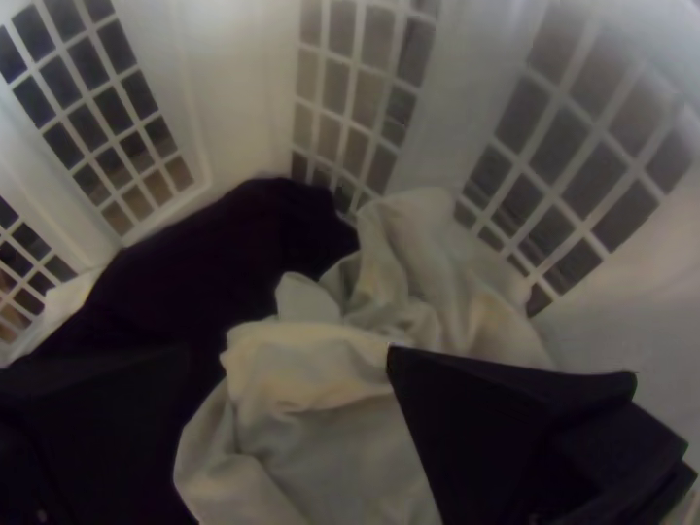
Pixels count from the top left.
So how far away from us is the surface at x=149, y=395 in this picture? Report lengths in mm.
70 millimeters
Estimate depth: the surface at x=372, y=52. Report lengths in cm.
15.0 centimeters
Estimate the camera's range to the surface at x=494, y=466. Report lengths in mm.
57 millimeters
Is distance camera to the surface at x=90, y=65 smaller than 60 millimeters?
Nope
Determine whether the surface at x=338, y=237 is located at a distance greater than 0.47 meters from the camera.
Nope
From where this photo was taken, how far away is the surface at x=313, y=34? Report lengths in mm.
159 millimeters
